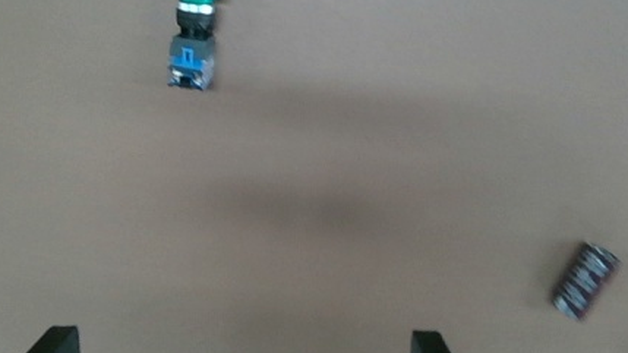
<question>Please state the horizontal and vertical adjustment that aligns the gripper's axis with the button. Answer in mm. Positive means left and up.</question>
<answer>[61, 107]</answer>
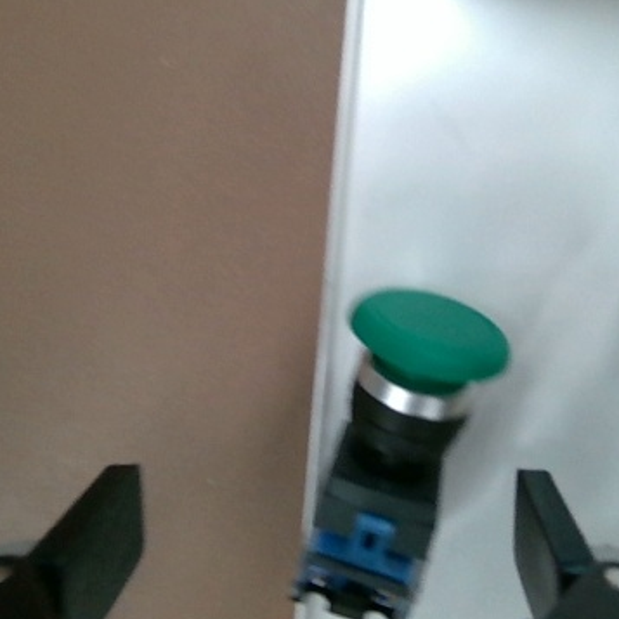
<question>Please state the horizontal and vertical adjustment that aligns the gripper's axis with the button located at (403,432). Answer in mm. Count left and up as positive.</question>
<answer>[-17, 11]</answer>
